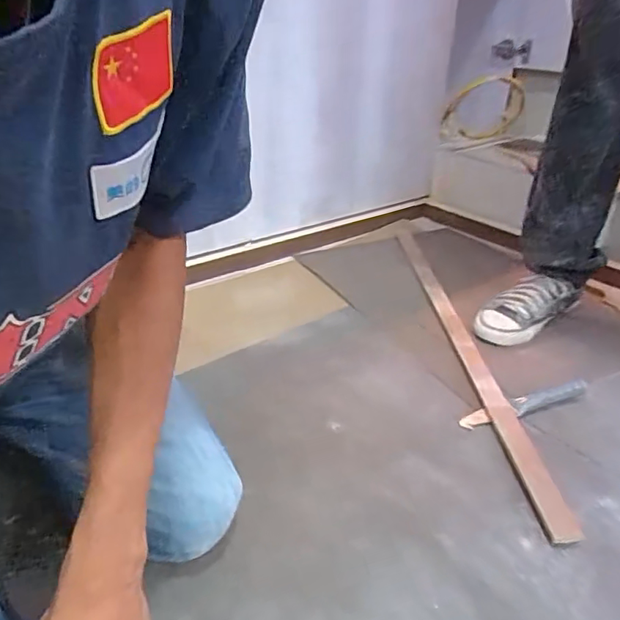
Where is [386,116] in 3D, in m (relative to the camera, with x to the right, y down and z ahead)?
(0.184, -0.465, 1.282)

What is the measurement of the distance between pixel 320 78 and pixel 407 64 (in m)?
0.223

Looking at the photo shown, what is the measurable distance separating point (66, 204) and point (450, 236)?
1.451 m

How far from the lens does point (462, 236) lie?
156.5 centimetres

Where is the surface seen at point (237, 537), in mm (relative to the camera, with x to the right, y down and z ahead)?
(-79, 247, 581)

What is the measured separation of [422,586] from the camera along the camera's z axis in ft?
1.759

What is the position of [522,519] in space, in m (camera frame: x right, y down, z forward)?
(0.244, 0.240, 0.614)

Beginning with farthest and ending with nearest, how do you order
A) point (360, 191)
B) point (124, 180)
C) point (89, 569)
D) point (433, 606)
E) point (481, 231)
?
point (481, 231), point (360, 191), point (433, 606), point (89, 569), point (124, 180)

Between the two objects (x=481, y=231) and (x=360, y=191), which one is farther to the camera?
(x=481, y=231)

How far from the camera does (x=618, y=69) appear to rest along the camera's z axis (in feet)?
2.445

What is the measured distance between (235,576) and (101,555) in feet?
0.788

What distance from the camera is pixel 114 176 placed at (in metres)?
0.266

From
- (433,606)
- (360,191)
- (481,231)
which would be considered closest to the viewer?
(433,606)

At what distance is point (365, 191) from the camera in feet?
4.340

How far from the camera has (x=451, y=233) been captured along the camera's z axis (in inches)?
62.53

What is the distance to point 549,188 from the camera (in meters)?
0.884

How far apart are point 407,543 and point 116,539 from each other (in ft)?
1.129

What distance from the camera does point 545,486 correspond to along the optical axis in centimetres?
63.7

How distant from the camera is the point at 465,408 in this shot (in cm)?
80.1

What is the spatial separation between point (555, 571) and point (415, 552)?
0.477 ft

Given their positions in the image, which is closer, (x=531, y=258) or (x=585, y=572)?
(x=585, y=572)

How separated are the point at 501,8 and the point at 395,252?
834 millimetres

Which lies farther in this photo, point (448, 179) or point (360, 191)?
point (448, 179)
